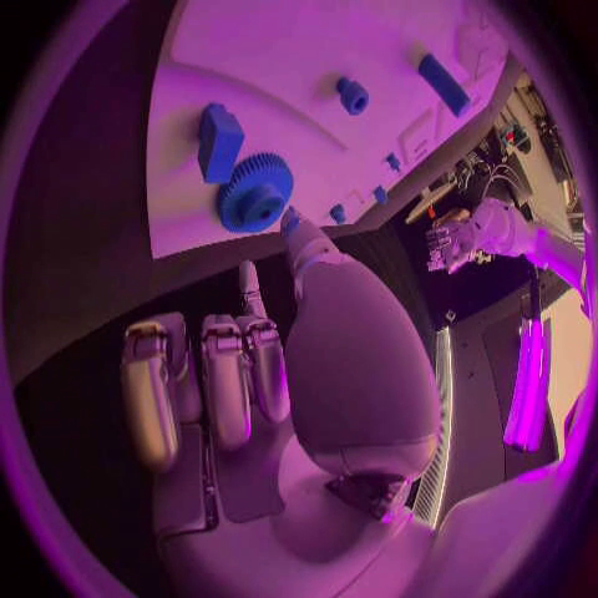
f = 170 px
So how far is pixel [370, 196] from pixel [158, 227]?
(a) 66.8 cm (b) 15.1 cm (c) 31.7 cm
(c) 31.7 cm
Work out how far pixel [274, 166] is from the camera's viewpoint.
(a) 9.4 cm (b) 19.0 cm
(a) 9.4 cm
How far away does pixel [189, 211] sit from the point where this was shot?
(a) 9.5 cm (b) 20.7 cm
(a) 9.5 cm
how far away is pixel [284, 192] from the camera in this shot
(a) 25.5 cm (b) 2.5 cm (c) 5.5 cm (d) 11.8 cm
(d) 11.8 cm
